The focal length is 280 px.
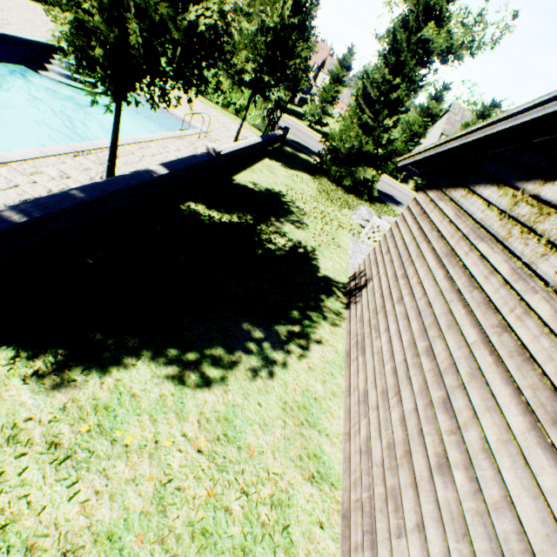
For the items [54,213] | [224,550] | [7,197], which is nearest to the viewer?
[224,550]

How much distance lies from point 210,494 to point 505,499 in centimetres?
282

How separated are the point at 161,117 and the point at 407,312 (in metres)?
15.1

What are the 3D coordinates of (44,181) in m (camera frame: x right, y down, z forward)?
(-4.91, -2.04, 5.85)

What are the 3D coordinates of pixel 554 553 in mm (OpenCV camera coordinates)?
(1755, 1749, 1769)

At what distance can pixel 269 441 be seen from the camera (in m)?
3.99

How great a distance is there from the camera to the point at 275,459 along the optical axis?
3852 mm

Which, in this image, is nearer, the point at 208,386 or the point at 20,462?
the point at 20,462

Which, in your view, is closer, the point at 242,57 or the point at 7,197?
the point at 7,197

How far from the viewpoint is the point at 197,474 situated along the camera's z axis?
332cm

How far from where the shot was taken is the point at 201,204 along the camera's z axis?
317 inches

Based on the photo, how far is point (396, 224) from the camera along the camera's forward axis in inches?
288

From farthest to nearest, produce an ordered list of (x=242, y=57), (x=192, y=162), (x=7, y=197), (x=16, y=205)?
(x=242, y=57) → (x=192, y=162) → (x=7, y=197) → (x=16, y=205)

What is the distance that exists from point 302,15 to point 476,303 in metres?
13.1

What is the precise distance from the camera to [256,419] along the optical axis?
4137mm

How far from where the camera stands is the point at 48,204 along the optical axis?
4273mm

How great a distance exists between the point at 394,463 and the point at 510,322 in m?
2.06

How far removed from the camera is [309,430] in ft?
14.5

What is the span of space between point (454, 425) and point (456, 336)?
3.47ft

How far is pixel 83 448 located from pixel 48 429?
1.42 ft

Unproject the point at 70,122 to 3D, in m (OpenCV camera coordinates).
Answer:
(-8.76, -6.57, 11.71)

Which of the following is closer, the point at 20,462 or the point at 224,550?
the point at 20,462

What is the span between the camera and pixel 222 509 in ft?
10.4
